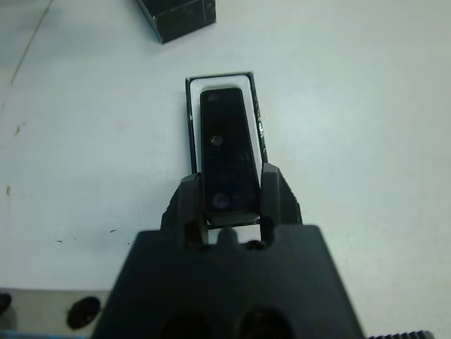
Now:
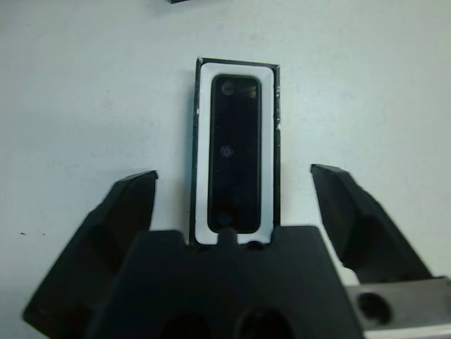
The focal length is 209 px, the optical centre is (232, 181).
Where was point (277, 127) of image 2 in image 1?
[259, 120]
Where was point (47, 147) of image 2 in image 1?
[75, 166]
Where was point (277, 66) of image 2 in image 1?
[251, 72]
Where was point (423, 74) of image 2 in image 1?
[391, 59]
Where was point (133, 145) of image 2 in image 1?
[143, 155]
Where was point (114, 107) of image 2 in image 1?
[126, 128]
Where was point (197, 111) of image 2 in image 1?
[190, 117]
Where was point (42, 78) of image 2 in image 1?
[69, 114]
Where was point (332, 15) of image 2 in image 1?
[297, 28]
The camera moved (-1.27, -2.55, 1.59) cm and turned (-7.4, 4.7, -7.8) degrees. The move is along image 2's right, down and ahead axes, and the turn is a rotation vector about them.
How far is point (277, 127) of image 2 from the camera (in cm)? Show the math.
In image 1: (259, 120)
Lens distortion: small
With the camera's turn undone = (259, 120) rotated by (7.4, -4.7, 7.8) degrees = (253, 93)
Parallax in y = 93 - 127 = -34 px
Pixels from centre = 93 - 181 = -88 px
Depth = (focal length * move down - pixels from centre * move ahead) / parallax = (209 * (-2.55) - (-88) * 1.59) / (-34) = (-532.95 - (-139.92)) / (-34) = -393.03 / (-34) = 11.6 cm
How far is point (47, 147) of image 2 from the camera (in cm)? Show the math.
In image 1: (75, 166)
Lens distortion: small
With the camera's turn undone = (75, 166) rotated by (7.4, -4.7, 7.8) degrees = (48, 112)
Parallax in y = 112 - 147 = -35 px
Pixels from centre = 112 - 181 = -69 px
Depth = (focal length * move down - pixels from centre * move ahead) / parallax = (209 * (-2.55) - (-69) * 1.59) / (-35) = (-532.95 - (-109.71)) / (-35) = -423.24 / (-35) = 12.1 cm
